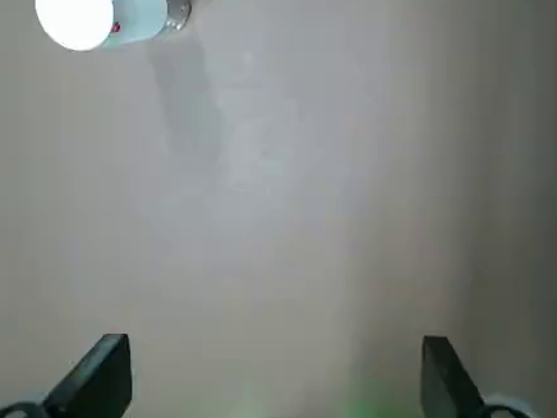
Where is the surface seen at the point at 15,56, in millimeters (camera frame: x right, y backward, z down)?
(-297, -567, -173)

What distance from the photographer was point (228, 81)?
54.2cm

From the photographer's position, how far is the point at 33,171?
62.1cm

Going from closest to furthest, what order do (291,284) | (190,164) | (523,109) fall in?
1. (523,109)
2. (190,164)
3. (291,284)

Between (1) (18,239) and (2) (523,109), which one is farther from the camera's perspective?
(1) (18,239)

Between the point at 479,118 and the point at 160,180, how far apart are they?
37.2 centimetres

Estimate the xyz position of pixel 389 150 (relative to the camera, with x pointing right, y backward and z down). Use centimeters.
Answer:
(12.4, -54.6, -6.6)

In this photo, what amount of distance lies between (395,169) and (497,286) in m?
0.197

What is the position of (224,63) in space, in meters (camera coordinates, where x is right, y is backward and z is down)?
(-0.059, -0.535, -0.159)

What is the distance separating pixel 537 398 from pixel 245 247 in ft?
1.416

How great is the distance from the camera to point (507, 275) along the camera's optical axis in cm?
58.3

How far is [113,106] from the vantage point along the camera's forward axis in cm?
57.3

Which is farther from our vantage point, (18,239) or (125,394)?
(18,239)

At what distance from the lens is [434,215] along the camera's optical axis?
567 millimetres

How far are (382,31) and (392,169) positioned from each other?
0.151 metres

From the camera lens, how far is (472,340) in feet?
2.048

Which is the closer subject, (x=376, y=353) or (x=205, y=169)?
(x=205, y=169)

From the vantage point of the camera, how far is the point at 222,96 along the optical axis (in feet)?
1.805

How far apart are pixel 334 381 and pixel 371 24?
46.1 centimetres

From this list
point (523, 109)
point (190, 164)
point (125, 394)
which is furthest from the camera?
point (190, 164)

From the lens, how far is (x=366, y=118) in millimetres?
535

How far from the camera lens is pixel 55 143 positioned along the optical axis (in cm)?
60.2

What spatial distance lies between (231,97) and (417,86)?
202 mm
